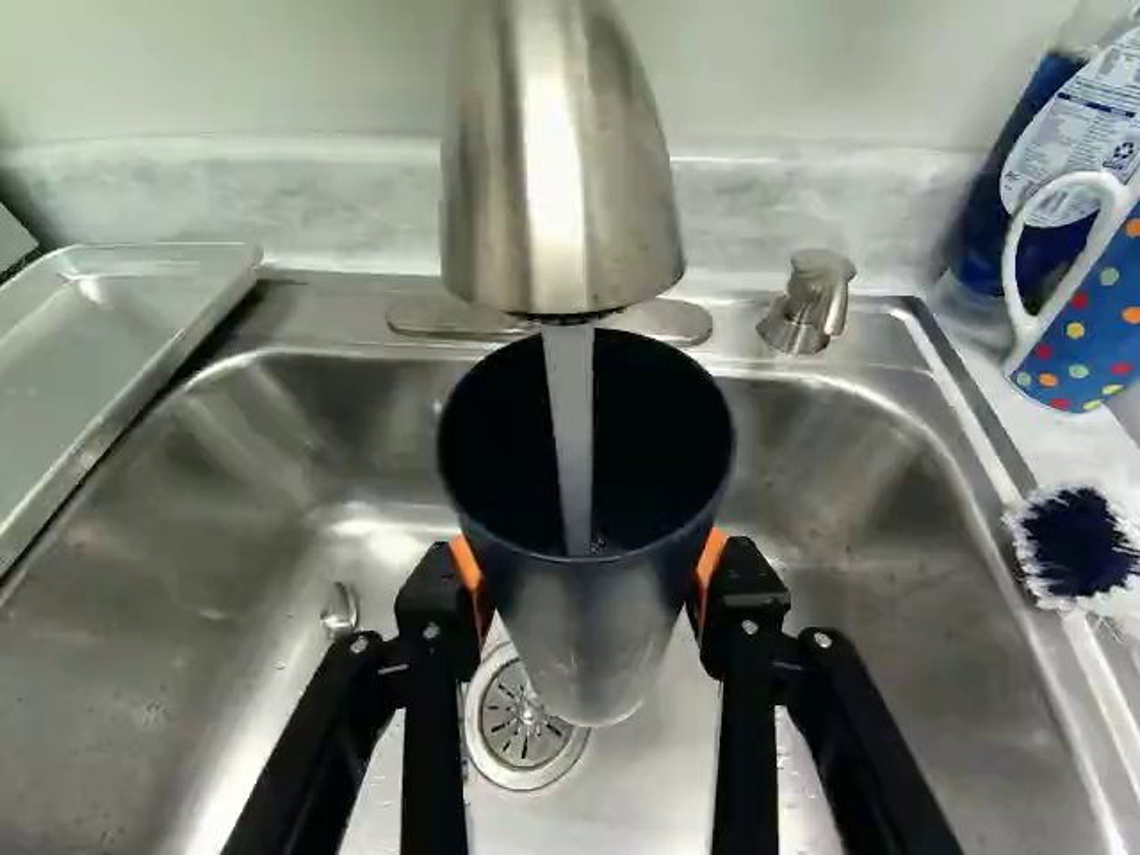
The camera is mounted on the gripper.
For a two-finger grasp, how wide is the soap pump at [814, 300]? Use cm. 4.6 centimetres
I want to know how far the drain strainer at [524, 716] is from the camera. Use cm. 37.0 centimetres
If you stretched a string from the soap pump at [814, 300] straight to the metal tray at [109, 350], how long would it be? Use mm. 537 millimetres
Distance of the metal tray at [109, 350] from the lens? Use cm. 32.5 centimetres
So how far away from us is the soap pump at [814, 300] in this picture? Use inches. 11.5 inches
